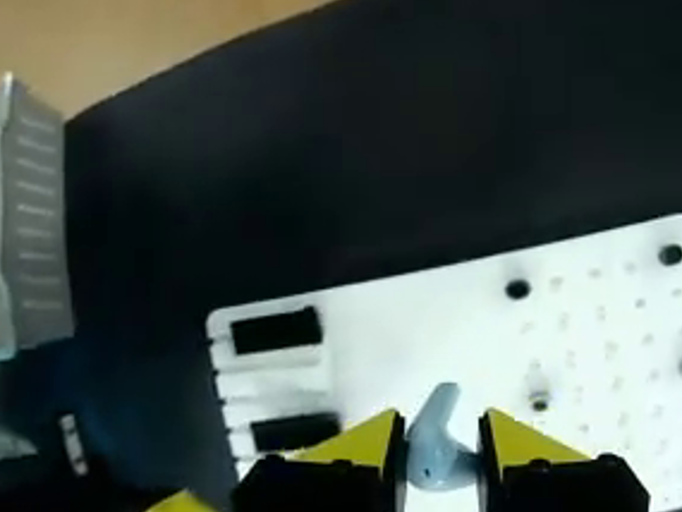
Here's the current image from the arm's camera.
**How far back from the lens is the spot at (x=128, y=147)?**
roughly 385 mm

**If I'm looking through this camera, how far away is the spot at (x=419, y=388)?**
roughly 266 mm

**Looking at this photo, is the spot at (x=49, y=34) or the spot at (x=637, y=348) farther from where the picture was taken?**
the spot at (x=49, y=34)

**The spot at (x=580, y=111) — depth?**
roughly 242 mm

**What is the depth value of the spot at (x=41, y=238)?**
roughly 391 mm

